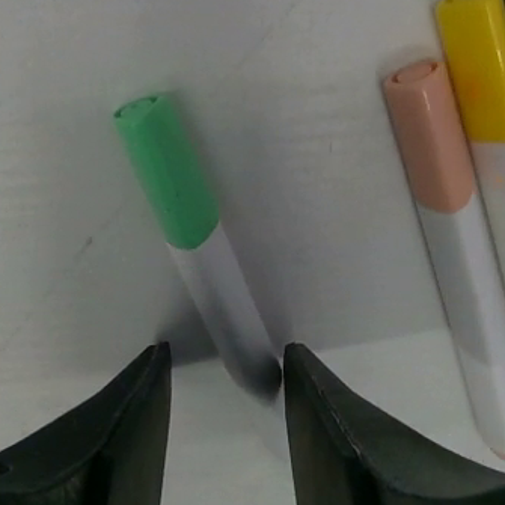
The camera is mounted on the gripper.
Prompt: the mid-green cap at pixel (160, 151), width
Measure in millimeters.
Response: I'd put it at 12 millimeters.

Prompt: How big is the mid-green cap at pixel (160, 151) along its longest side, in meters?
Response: About 0.03 meters.

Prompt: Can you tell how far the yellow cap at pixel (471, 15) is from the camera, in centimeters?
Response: 11 centimeters, roughly.

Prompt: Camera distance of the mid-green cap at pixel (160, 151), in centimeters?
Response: I'd say 12 centimeters.

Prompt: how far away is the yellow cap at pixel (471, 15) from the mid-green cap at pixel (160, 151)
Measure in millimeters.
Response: Around 65 millimeters, point to point.

